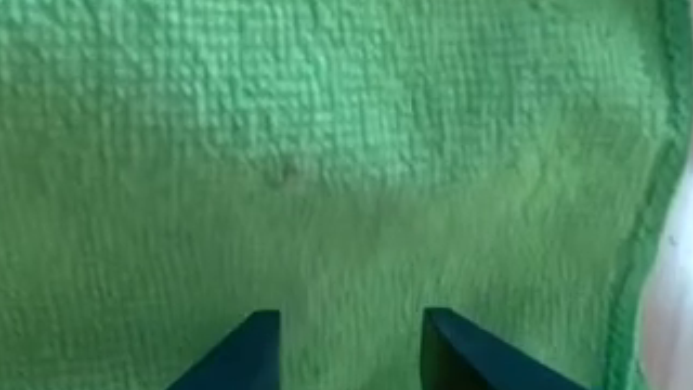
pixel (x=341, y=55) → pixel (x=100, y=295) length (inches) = 2
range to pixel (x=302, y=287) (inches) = 5
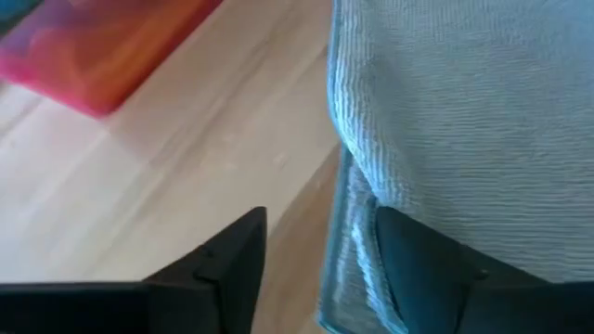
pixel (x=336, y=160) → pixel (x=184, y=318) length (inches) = 4
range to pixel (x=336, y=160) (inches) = 6
